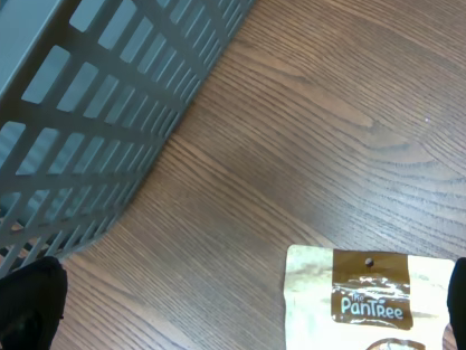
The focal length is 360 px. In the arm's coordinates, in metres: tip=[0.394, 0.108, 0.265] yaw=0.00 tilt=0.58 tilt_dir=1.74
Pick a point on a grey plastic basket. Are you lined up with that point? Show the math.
Grey plastic basket: pixel (62, 41)
Spot straight below the gripper: (281, 213)
Error right in the picture ≈ -0.080 m
Error up in the picture ≈ 0.082 m
Picture right, in the arm's axes = (cos(yaw), sin(yaw)) = (cos(0.00), sin(0.00)) = (1.000, 0.000)
Picture up, in the arm's axes = (-sin(yaw), cos(yaw)) = (0.000, 1.000)
Move = error right × picture right + error up × picture up = -0.080 × (1.000, 0.000) + 0.082 × (0.000, 1.000) = (-0.080, 0.082) m
New position = tip + move = (0.394, 0.108) + (-0.080, 0.082) = (0.314, 0.190) m
Length of the move = √((-0.080)² + 0.082²) = 0.115 m
Lined up (within 0.02 m)? 0.115 ≥ 0.02, so no
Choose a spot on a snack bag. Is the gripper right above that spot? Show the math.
Snack bag: pixel (367, 298)
Spot straight below the gripper: (281, 213)
Error right in the picture ≈ 0.081 m
Error up in the picture ≈ -0.077 m
Picture right, in the arm's axes = (cos(yaw), sin(yaw)) = (cos(0.00), sin(0.00)) = (1.000, 0.000)
Picture up, in the arm's axes = (-sin(yaw), cos(yaw)) = (0.000, 1.000)
Move = error right × picture right + error up × picture up = 0.081 × (1.000, 0.000) + (-0.077) × (0.000, 1.000) = (0.081, -0.077) m
New position = tip + move = (0.394, 0.108) + (0.081, -0.077) = (0.475, 0.031) m
Length of the move = √(0.081² + (-0.077)²) = 0.112 m
Lined up (within 0.02 m)? 0.112 ≥ 0.02, so no
